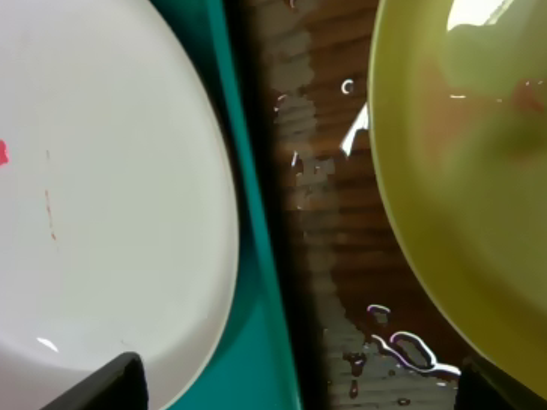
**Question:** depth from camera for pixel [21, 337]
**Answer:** 21 cm

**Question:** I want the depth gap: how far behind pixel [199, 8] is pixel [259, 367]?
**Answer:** 3 cm

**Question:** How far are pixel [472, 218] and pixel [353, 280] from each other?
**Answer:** 4 cm

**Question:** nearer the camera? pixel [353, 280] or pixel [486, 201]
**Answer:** Pixel [486, 201]

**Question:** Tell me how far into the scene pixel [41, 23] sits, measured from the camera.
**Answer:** 17 cm

